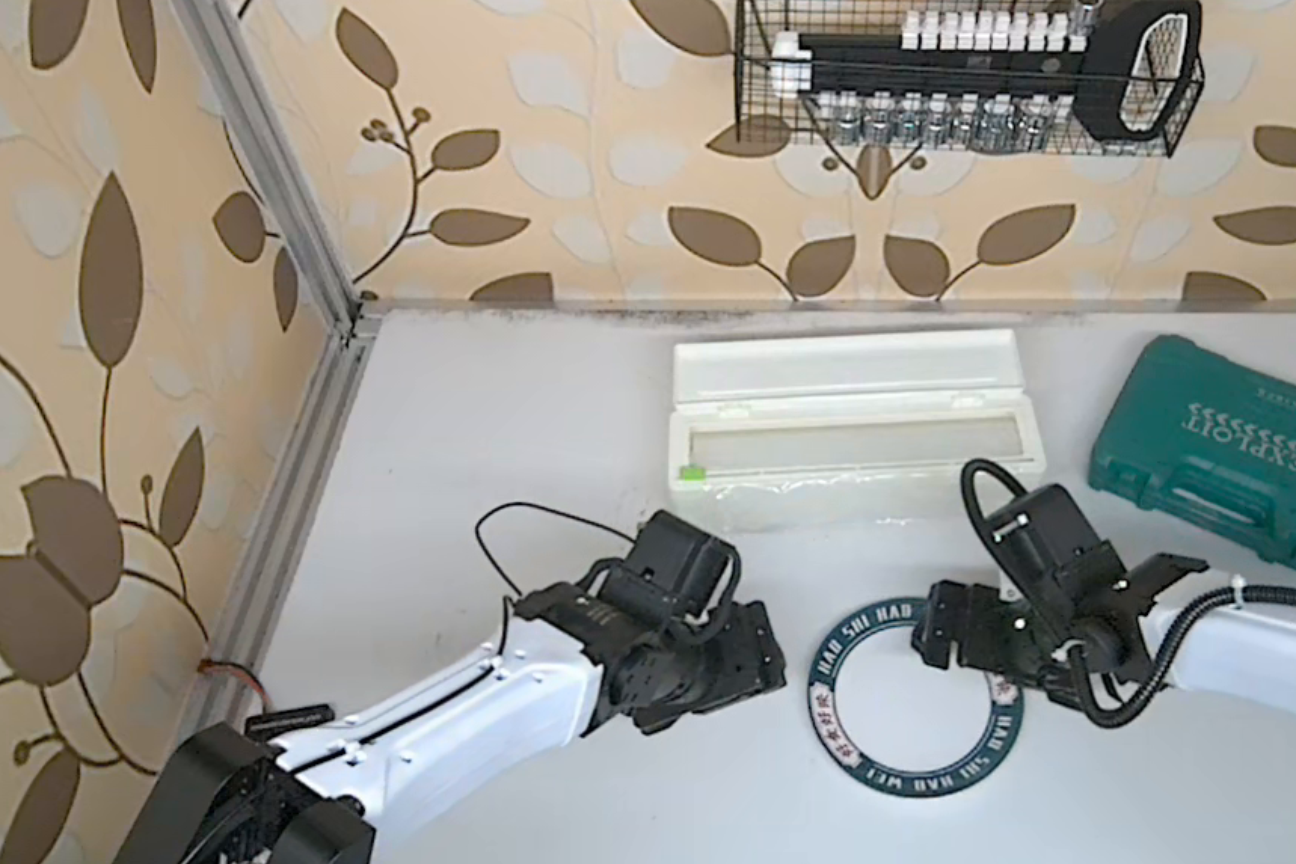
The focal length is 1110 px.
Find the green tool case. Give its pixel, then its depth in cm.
(1281, 469), 103.0 cm
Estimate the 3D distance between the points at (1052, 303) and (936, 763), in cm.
58.0
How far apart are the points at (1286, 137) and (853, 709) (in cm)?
70.1
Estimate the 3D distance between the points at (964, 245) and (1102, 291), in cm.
17.4
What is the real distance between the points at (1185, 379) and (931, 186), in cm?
32.3
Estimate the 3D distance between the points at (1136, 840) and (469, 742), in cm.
58.5
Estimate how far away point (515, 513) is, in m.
0.809
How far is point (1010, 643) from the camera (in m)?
0.823
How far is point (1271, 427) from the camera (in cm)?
105.4
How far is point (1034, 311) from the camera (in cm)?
123.1
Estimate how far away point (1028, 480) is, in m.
1.002
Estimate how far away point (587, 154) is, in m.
1.108
